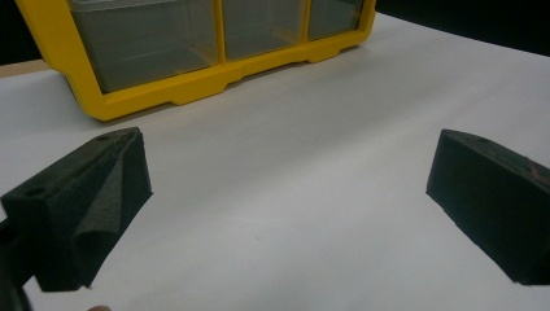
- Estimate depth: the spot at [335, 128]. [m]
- 0.265 m or so.
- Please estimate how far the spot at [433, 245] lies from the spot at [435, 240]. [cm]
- roughly 0.4 cm
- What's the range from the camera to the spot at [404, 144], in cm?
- Roughly 25.2 cm from the viewpoint.
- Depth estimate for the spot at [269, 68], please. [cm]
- That's 33.6 cm.
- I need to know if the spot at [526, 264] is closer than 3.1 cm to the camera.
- no
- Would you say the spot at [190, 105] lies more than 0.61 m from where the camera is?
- no
